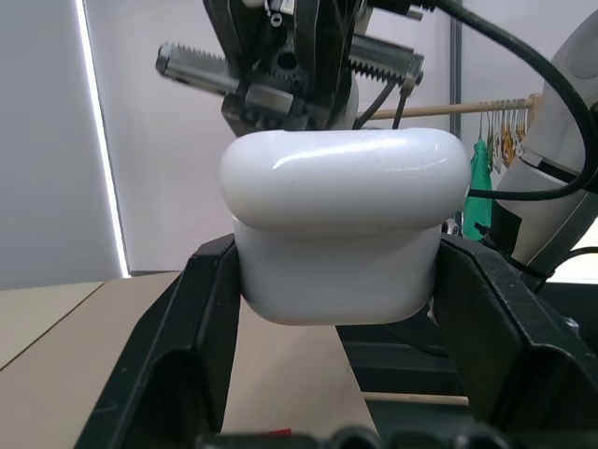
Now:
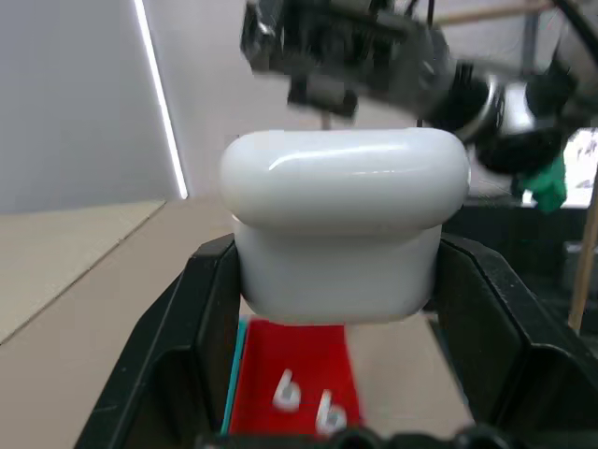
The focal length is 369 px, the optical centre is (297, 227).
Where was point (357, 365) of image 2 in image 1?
out of view
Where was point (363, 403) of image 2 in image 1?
out of view
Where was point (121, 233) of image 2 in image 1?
[42, 320]
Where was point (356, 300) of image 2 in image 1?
moved
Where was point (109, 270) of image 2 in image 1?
[21, 371]
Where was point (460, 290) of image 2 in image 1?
on the gripper
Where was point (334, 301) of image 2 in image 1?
moved
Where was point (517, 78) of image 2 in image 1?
hidden
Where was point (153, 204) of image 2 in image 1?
[85, 283]
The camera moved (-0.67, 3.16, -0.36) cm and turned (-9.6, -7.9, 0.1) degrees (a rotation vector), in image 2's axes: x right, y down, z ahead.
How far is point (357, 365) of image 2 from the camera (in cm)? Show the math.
Match in image 1: out of view, so can't triangulate
Depth by eye ≈ 25.4 cm
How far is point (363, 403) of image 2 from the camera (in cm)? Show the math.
Match in image 1: out of view, so can't triangulate
Depth by eye ≈ 22.4 cm
